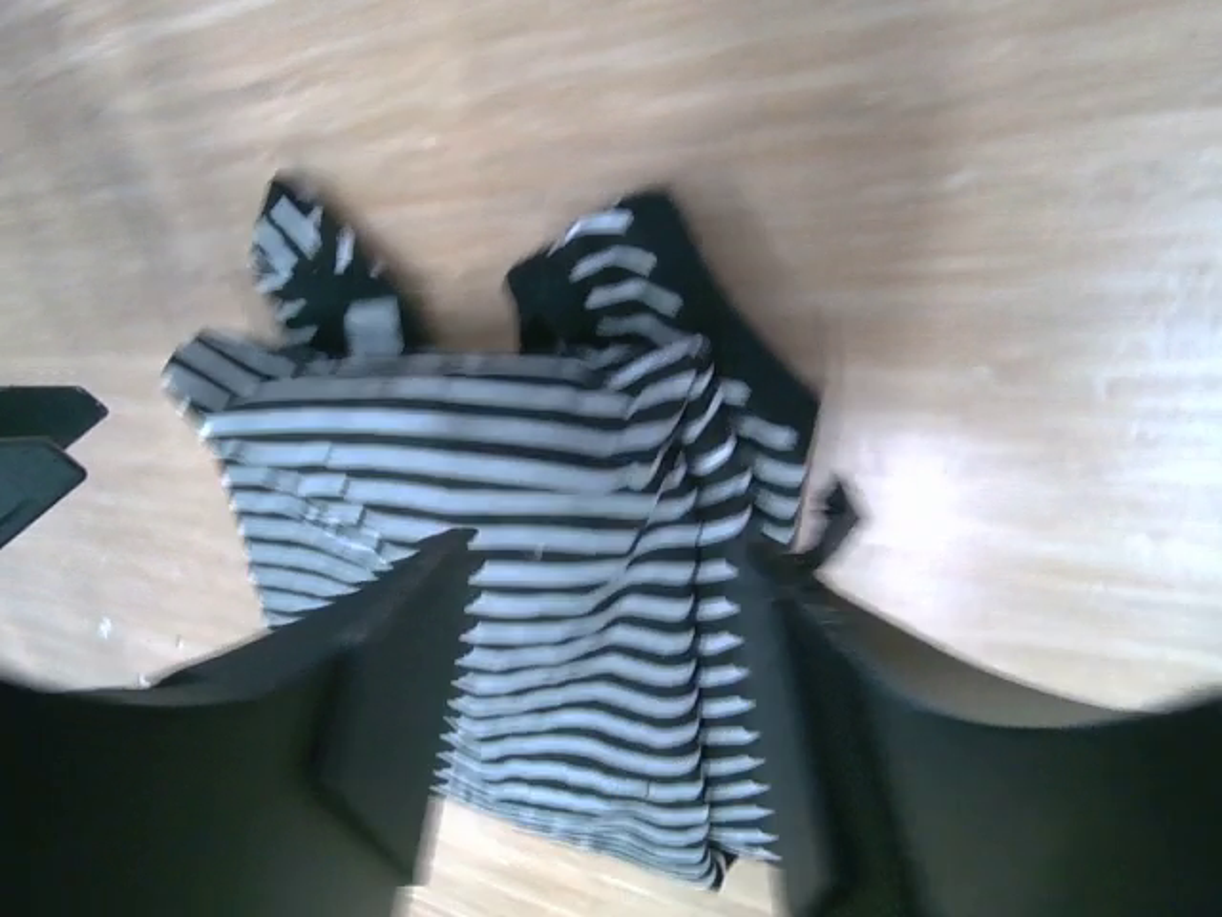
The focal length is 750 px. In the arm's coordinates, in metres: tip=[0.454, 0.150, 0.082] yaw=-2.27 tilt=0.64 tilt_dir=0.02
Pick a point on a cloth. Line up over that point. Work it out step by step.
Cloth: pixel (608, 457)
Spot straight below the gripper: (677, 472)
Gap right in the image: about -0.015 m
Gap up in the image: about 0.004 m
Image right, in the arm's axes = (cos(yaw), sin(yaw)) = (cos(-2.27), sin(-2.27)) = (-0.644, -0.765)
Image up, in the arm's axes = (-sin(yaw), cos(yaw)) = (0.765, -0.644)
Move = gap right * image right + gap up * image up = -0.015 * (-0.644, -0.765) + 0.004 * (0.765, -0.644) = (0.013, 0.009) m
New position = tip + move = (0.454, 0.150) + (0.013, 0.009) = (0.467, 0.159) m
Distance to move = sqrt(0.013^2 + 0.009^2) = 0.016 m
Lined up to begin with (within 0.02 m)? 0.016 < 0.02, so yes
